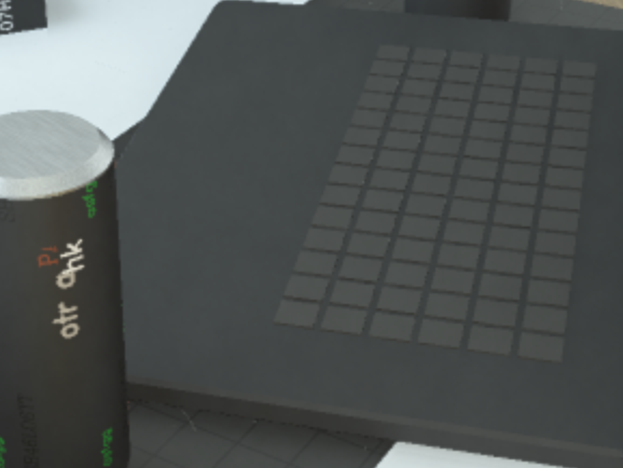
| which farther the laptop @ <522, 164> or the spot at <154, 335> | The laptop @ <522, 164> |
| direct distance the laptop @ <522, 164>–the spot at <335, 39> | 160 mm |
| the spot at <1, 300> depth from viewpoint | 470 mm |
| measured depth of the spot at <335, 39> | 824 mm |
